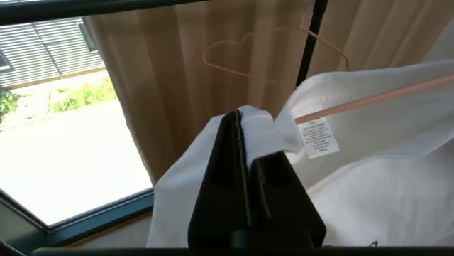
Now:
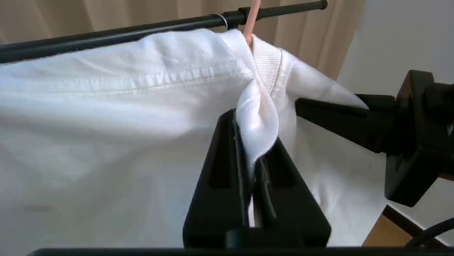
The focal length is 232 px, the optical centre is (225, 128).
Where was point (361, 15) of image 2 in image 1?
out of view
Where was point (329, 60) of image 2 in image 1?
[413, 44]
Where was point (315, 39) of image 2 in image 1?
[403, 16]
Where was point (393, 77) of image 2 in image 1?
out of view
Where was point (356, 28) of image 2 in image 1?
out of view
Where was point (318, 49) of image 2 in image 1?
[404, 29]
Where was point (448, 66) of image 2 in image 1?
out of view
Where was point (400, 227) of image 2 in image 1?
out of view
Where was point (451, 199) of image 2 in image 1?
out of view
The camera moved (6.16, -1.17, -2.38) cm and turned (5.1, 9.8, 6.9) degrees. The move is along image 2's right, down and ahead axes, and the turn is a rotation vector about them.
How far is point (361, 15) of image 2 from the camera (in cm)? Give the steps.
Match in image 1: out of view, so can't triangulate
Depth: about 114.9 cm
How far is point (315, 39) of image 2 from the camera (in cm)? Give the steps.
Match in image 1: (403, 16)
Lens distortion: small
Without the rotation = (403, 16) rotated by (-5.1, -9.8, -6.9) degrees = (331, 35)
Disparity in x = 331 - 315 = 16 px
Pixels from centre = 331 - 225 = 106 px
Depth = (focal length * move right - pixels from centre * move ahead) / disparity = (232 * 6.16 - 106 * (-2.38)) / 16 = (1429.12 - (-252.28)) / 16 = 1681.4 / 16 = 105.1 cm
